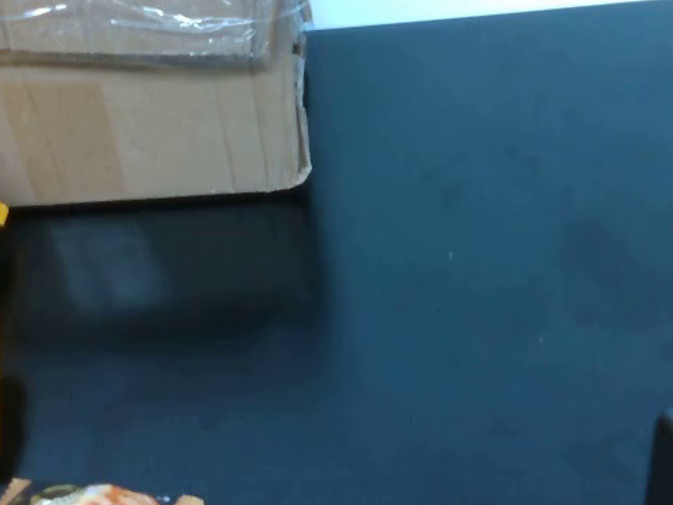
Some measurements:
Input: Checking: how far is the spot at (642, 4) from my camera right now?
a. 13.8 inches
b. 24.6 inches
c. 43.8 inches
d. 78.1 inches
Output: b
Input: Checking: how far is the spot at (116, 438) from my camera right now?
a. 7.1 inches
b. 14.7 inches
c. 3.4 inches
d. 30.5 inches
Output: b
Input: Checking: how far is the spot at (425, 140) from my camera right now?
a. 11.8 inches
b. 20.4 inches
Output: b
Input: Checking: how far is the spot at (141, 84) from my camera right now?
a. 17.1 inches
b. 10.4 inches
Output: a
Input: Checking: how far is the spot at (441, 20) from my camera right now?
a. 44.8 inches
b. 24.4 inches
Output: b
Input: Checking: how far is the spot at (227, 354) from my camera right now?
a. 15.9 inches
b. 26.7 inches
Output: a
